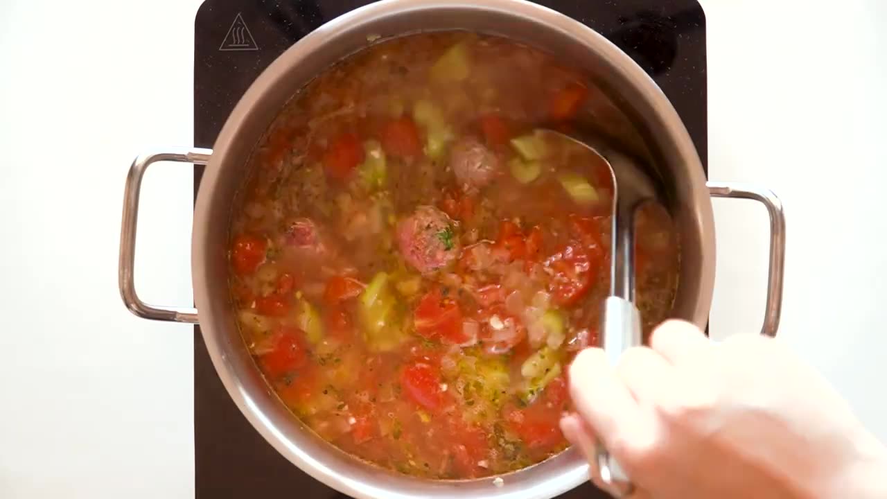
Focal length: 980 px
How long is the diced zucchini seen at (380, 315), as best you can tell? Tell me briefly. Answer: Around 3.7 cm long.
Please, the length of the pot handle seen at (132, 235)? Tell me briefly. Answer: Roughly 7.3 cm.
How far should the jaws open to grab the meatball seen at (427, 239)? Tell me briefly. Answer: Best guess: 2.9 cm.
